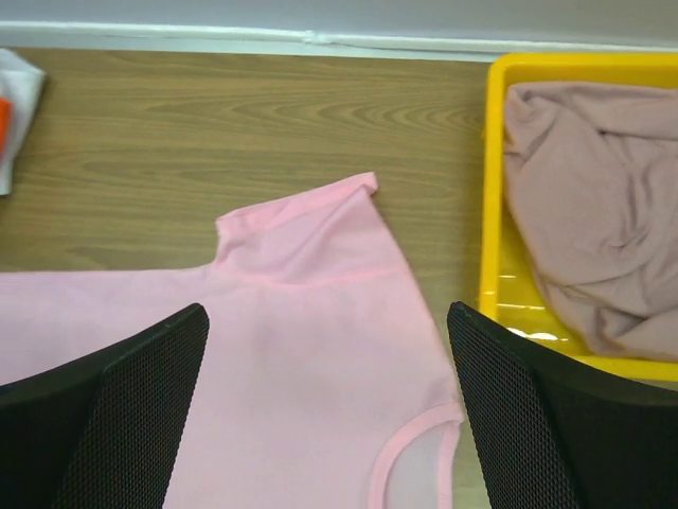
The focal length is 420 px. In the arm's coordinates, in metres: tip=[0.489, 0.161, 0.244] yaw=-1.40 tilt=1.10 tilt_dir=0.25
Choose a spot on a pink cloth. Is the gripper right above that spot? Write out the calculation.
Pink cloth: at (325, 373)
Going straight down, the gripper lands at: (374, 334)
Offset right in the picture ~ -0.044 m
Offset up in the picture ~ -0.033 m
Picture right, in the arm's axes = (cos(yaw), sin(yaw)) = (cos(-1.40), sin(-1.40)) = (0.170, -0.985)
Picture up, in the arm's axes = (-sin(yaw), cos(yaw)) = (0.985, 0.170)
Move = offset right * picture right + offset up * picture up = -0.044 * (0.170, -0.985) + (-0.033) * (0.985, 0.170) = (-0.040, 0.038) m
Goal = tip + move = (0.489, 0.161) + (-0.040, 0.038) = (0.449, 0.199) m
Length of the move = sqrt((-0.040)**2 + 0.038**2) = 0.055 m
Lined up (within 0.02 m)? 0.055 >= 0.02, so no
